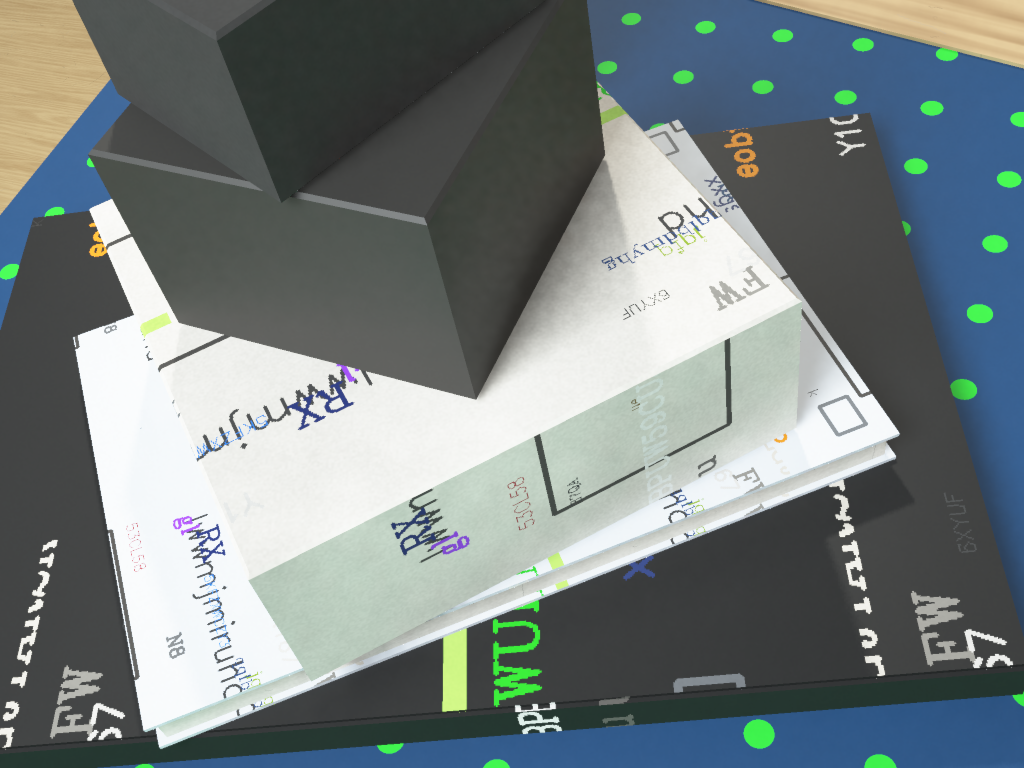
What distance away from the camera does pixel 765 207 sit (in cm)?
34.5

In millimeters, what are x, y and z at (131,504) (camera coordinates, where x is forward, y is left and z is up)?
(302, 89, -28)

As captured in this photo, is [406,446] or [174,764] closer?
[406,446]

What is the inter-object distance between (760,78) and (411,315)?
0.20 metres

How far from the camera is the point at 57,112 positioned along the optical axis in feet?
5.97

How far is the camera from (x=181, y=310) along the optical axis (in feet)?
0.88

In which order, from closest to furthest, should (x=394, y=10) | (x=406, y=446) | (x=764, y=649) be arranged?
1. (x=394, y=10)
2. (x=406, y=446)
3. (x=764, y=649)

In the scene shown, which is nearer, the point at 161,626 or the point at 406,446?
the point at 406,446

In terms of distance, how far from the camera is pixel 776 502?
287 mm

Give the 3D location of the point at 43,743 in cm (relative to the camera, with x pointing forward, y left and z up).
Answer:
(27.9, 10.1, -7.8)

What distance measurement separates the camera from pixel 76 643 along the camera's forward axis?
0.29 meters

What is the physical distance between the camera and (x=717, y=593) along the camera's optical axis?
0.28m

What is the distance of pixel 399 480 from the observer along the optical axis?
24.1cm

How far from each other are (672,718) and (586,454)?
0.204 feet

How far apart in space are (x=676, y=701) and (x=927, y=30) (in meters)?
0.24

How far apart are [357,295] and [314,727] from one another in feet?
0.32

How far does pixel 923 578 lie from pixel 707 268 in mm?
81

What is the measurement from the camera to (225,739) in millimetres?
276

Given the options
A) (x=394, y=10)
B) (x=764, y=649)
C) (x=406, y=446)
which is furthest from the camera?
(x=764, y=649)

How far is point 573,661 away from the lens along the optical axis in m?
0.27

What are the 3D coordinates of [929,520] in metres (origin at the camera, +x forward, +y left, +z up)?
(0.280, -0.091, -0.030)

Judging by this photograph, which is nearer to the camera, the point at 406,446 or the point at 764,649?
the point at 406,446

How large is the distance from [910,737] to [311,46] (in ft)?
0.59
